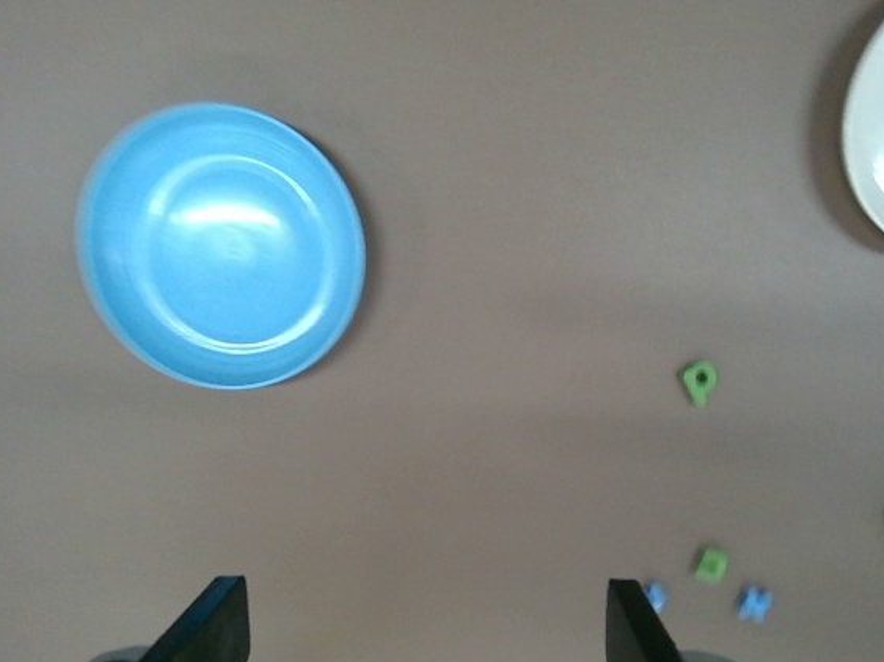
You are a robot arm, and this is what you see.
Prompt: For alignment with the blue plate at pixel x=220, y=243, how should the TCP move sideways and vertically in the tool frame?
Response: 17.2 centimeters to the left and 14.0 centimeters up in the gripper's own frame.

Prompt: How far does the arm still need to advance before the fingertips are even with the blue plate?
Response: The blue plate: 30.0 centimeters.

